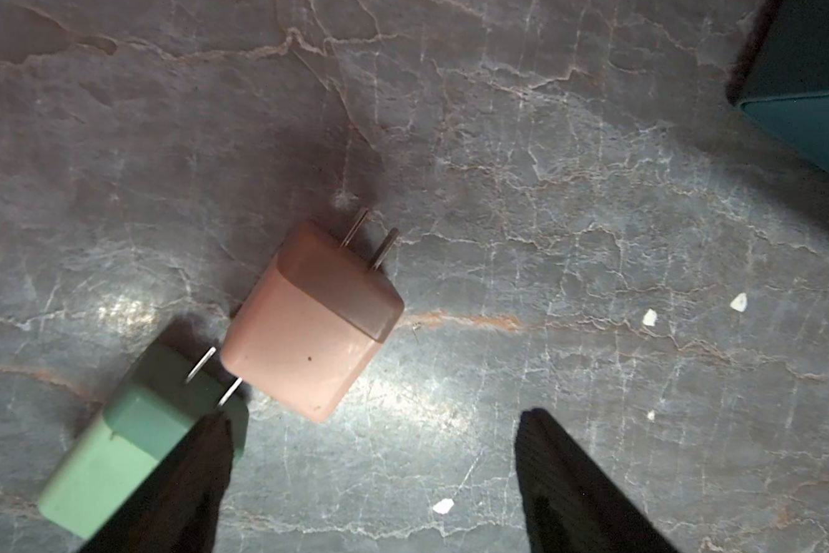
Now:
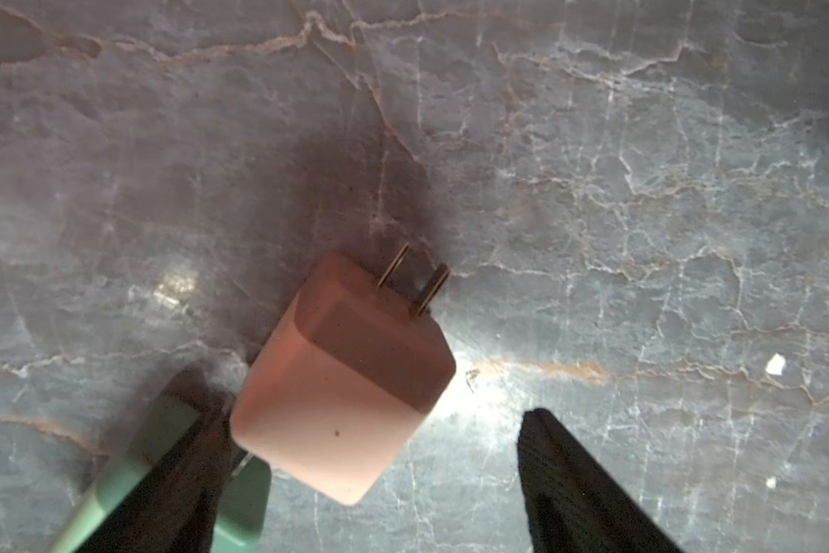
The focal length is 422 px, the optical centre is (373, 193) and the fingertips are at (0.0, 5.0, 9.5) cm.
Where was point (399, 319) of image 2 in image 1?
[360, 269]
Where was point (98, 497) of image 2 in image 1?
[88, 440]
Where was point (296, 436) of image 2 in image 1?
[276, 361]
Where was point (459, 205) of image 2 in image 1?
[407, 185]
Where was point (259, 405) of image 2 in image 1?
[245, 336]
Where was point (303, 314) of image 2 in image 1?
[284, 261]
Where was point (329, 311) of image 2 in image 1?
[306, 258]
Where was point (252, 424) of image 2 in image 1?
[239, 352]
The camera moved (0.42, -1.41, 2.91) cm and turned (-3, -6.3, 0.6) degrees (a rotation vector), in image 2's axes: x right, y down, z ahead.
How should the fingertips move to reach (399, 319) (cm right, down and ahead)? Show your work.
Match in image 1: (360, 269)
Lens distortion: small
Corrected for the turn = (360, 269) rotated by (3, 6.3, -0.6) degrees = (407, 246)
Shift in y = 246 − 319 = -73 px
Pixels from centre = 246 − 193 = 53 px
Depth = (focal length × move down − pixels from centre × move ahead) ÷ shift = (422 × (-1.41) − 53 × 2.91) ÷ (-73) = (-595.02 − 154.23) ÷ (-73) = -749.25 ÷ (-73) = 10.3 cm
Right of the camera ≈ 0.6 cm
Down from the camera ≈ 2.9 cm
From the fingertips = (right, down, depth) − fingertips = (0.6, 2.9, 10.3) − (0.0, 5.0, 9.5) = (0.6, -2.1, 0.8) cm
Between the fingers? no
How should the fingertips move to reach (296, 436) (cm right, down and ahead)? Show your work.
Match in image 1: (276, 361)
Lens distortion: small
Corrected for the turn = (276, 361) rotated by (3, 6.3, -0.6) degrees = (327, 334)
Shift in y = 334 − 436 = -102 px
Pixels from centre = 334 − 193 = 141 px
Depth = (focal length × move down − pixels from centre × move ahead) ÷ shift = (422 × (-1.41) − 141 × 2.91) ÷ (-102) = (-595.02 − 410.31) ÷ (-102) = -1005.33 ÷ (-102) = 9.9 cm
Right of the camera ≈ -1.8 cm
Down from the camera ≈ 5.4 cm
From the fingertips = (right, down, depth) − fingertips = (-1.8, 5.4, 9.9) − (0.0, 5.0, 9.5) = (-1.8, 0.4, 0.4) cm
Between the fingers? yes
